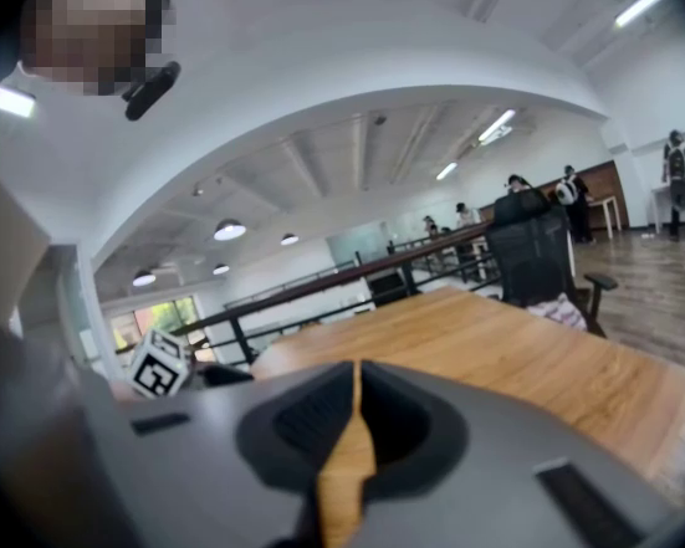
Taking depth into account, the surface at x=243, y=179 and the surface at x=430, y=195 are 5.6 m apart.
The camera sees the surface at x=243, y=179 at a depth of 3.9 m.
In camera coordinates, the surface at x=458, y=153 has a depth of 4.4 m.
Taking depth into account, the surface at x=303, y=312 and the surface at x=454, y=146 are 7.0 m apart.
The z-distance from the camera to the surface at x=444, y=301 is 0.7 m.
